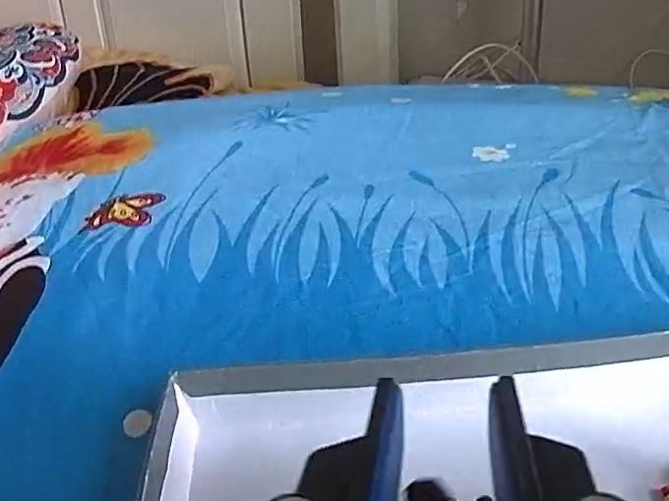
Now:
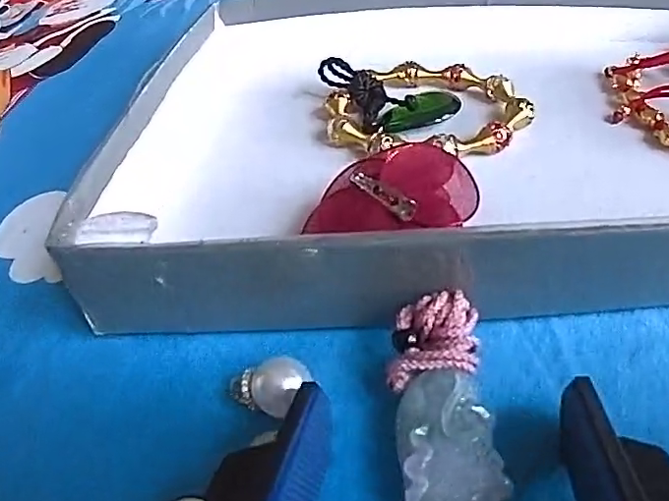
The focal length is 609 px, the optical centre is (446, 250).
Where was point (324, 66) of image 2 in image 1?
out of view
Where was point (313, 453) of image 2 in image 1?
out of view
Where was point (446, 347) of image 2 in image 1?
out of view
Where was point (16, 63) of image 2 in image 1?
out of view
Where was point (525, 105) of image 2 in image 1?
out of view
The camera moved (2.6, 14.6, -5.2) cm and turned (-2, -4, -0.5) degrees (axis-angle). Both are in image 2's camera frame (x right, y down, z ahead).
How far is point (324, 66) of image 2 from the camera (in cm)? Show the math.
In image 1: out of view, so can't triangulate
Depth ≈ 22.1 cm
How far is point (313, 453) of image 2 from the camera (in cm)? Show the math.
In image 1: out of view, so can't triangulate
Depth ≈ 10.4 cm
